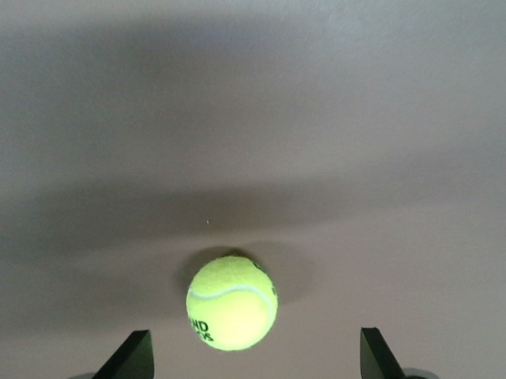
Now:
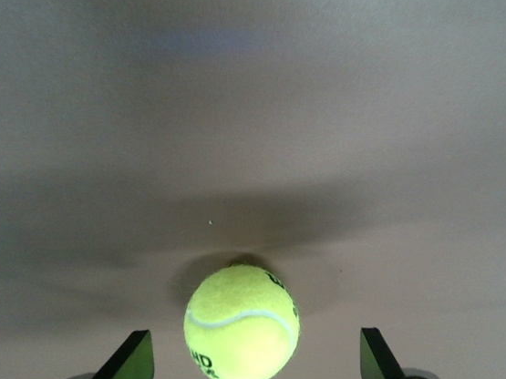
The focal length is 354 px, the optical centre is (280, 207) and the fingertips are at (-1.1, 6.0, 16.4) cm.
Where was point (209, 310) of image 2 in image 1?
[206, 286]
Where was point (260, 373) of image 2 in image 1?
[246, 338]
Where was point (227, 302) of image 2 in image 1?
[220, 279]
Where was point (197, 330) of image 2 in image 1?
[196, 302]
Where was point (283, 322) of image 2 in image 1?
[264, 296]
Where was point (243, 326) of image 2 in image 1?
[232, 296]
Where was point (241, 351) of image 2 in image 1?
[230, 316]
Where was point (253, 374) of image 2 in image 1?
[241, 338]
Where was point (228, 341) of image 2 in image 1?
[220, 308]
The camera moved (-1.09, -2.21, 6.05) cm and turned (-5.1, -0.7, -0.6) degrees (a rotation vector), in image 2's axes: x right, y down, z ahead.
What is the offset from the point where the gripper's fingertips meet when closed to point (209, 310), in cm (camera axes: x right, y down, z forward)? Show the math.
In image 1: (206, 286)
Lens distortion: small
Without the rotation = (206, 286) rotated by (5.1, 0.7, 0.6) degrees = (211, 253)
Parallax in y = 253 - 310 = -57 px
Pixels from centre = 253 - 207 = 46 px
Depth = (focal length · move down - pixels from centre · move ahead) / parallax = (354 · (-2.21) - 46 · 6.05) / (-57) = (-782.34 - 278.3) / (-57) = -1060.64 / (-57) = 18.6 cm
Right of the camera = (x - centre x) · depth / focal length = (209 - 280) · 18.6 / 354 = -3.7 cm
Down from the camera = (y - centre y) · depth / focal length = (310 - 207) · 18.6 / 354 = 5.4 cm
From the fingertips = (right, down, depth) - fingertips = (-3.7, 5.4, 18.6) - (-1.1, 6.0, 16.4) = (-2.6, -0.6, 2.2) cm
Between the fingers? no
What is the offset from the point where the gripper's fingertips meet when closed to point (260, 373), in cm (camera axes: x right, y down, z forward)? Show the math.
In image 1: (246, 338)
Lens distortion: small
Without the rotation = (246, 338) rotated by (5.1, 0.7, 0.6) degrees = (250, 303)
Parallax in y = 303 - 373 = -70 px
Pixels from centre = 303 - 207 = 96 px
Depth = (focal length · move down - pixels from centre · move ahead) / parallax = (354 · (-2.21) - 96 · 6.05) / (-70) = (-782.34 - 580.8) / (-70) = -1363.14 / (-70) = 19.5 cm
Right of the camera = (x - centre x) · depth / focal length = (260 - 280) · 19.5 / 354 = -1.1 cm
Down from the camera = (y - centre y) · depth / focal length = (373 - 207) · 19.5 / 354 = 9.1 cm
From the fingertips = (right, down, depth) - fingertips = (-1.1, 9.1, 19.5) - (-1.1, 6.0, 16.4) = (0.0, 3.1, 3.1) cm
Between the fingers? no
